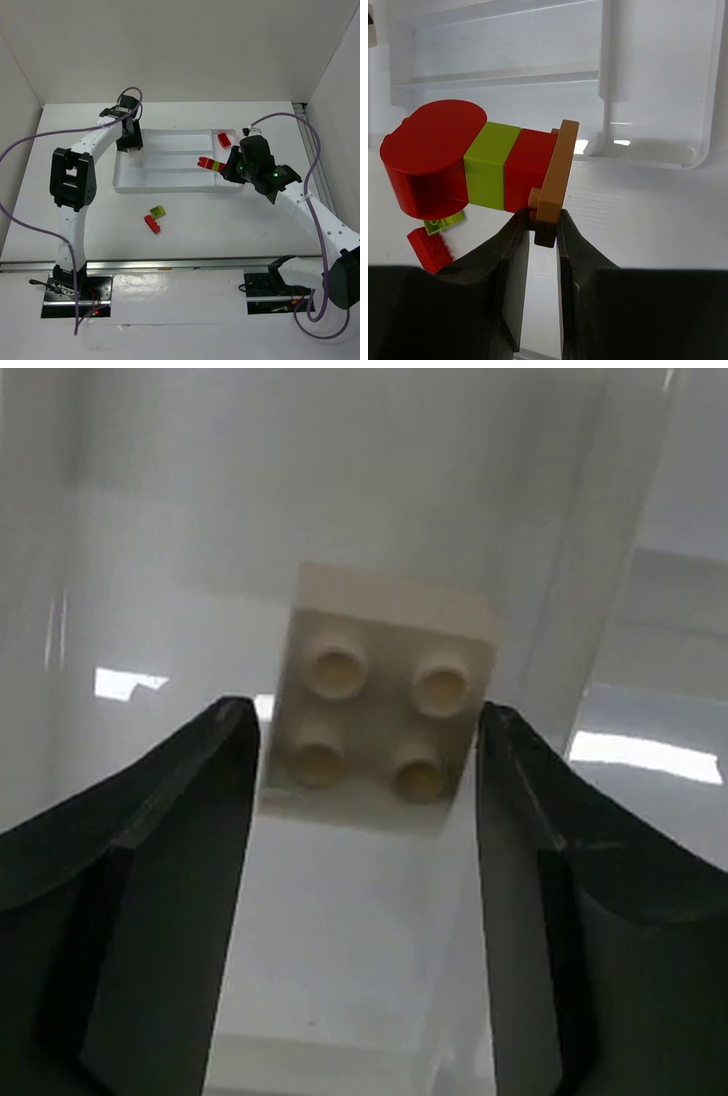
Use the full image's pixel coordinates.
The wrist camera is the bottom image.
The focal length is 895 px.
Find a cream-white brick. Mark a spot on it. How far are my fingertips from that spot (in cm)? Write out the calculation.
Where the fingertips would meet: at (353, 721), depth ≈ 14.9 cm
Cream-white brick: at (379, 693), depth ≈ 13.5 cm
Forward = object depth − fingertip depth = 13.5 − 14.9 = -1.4 cm
Right of the fingertips ≈ 0.4 cm
Down from the fingertips ≈ -0.6 cm
Total distance = √(forward² + right² + down²) = √((-1.4)² + 0.4² + (-0.6)²) = 1.6 cm
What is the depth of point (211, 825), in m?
0.11
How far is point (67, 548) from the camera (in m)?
0.19
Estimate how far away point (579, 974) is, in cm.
5.5
